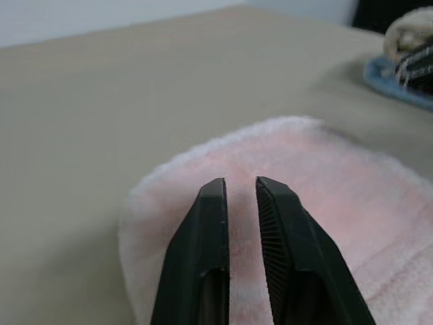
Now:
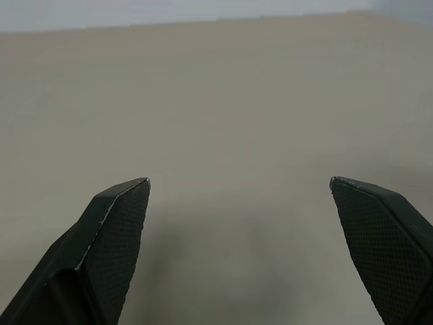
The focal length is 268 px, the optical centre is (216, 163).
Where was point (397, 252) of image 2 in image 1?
on the gripper
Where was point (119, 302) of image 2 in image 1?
on the gripper
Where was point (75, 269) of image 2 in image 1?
on the gripper
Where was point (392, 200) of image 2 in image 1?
on the gripper
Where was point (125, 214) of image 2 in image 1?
on the gripper
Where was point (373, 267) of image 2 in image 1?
on the gripper
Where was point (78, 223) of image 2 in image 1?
on the gripper
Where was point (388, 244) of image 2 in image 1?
on the gripper
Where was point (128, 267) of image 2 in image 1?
on the gripper
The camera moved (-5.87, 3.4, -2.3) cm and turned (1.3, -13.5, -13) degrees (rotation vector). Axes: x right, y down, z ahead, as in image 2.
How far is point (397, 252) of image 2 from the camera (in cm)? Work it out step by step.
In image 1: it moves with the camera, so can't triangulate
Estimated depth ~ 6.6 cm
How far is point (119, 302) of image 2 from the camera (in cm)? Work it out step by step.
In image 1: it moves with the camera, so can't triangulate
Estimated depth ~ 7.2 cm
